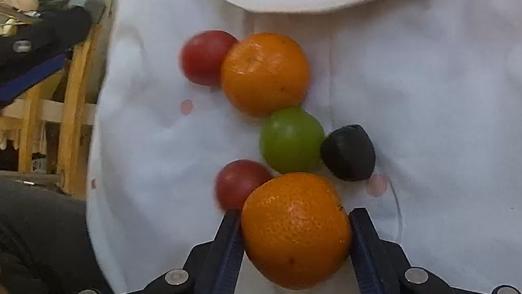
A person stands across from the camera looking straight at it. To that person, is the red tomato at column 240, row 184 on the right or left side of the dark fruit at column 349, row 153?
(A) right
(B) left
Answer: A
If this photo is mirrored horizontally, which side of the red tomato at column 240, row 184 will the dark fruit at column 349, row 153 be on, right or left?
(A) left
(B) right
Answer: A
